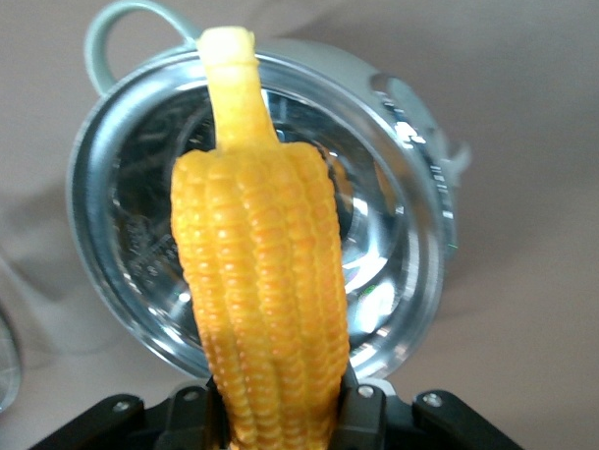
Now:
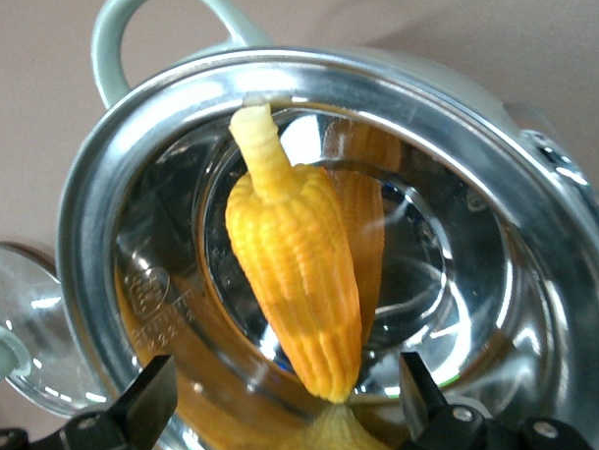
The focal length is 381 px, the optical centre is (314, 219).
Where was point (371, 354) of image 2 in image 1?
hidden
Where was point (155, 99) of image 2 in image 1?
[136, 87]
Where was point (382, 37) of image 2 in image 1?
[298, 28]
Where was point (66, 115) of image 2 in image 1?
[42, 103]
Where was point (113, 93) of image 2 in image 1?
[103, 83]
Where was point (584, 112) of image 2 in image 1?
[444, 77]
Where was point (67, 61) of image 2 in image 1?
[39, 55]
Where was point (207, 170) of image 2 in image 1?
[174, 138]
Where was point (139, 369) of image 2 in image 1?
[137, 292]
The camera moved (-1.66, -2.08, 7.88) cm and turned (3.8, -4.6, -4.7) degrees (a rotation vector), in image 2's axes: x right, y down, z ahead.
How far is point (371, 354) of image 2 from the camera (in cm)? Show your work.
Same point in image 1: hidden, so can't triangulate
Depth by eye: about 24.5 cm
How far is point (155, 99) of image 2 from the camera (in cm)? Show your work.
Same point in image 1: (136, 87)
Lens distortion: small
Corrected for the turn = (136, 87) rotated by (-3.8, 4.6, 4.7) degrees = (185, 106)
Parallax in x = 185 - 155 = 30 px
Pixels from centre = 185 - 314 = -129 px
Depth = (focal length * move right - pixels from centre * move ahead) / parallax = (381 * (-1.66) - (-129) * 7.88) / 30 = (-632.46 - (-1016.52)) / 30 = 384.06 / 30 = 12.8 cm
